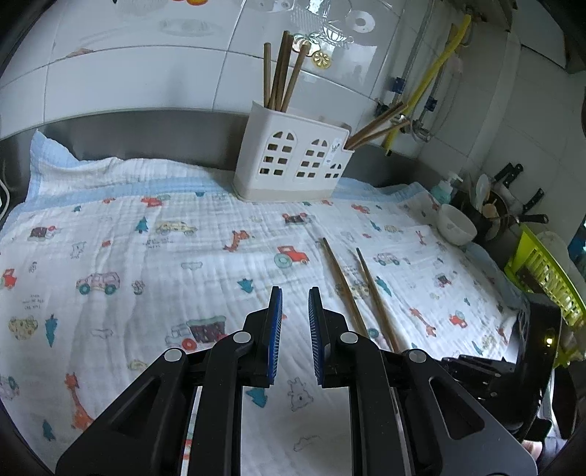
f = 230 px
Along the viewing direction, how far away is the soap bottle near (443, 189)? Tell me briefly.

About 528 millimeters.

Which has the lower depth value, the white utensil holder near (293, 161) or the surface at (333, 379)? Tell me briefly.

The surface at (333, 379).

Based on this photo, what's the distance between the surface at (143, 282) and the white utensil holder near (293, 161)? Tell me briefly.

Roughly 252 millimeters.

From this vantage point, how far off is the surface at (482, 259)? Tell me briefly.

Depth: 423 millimeters.

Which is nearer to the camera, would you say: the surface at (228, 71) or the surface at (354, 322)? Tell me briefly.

Closer: the surface at (354, 322)

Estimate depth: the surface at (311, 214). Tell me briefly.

Around 355 millimeters.

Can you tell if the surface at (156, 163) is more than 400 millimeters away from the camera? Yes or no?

no

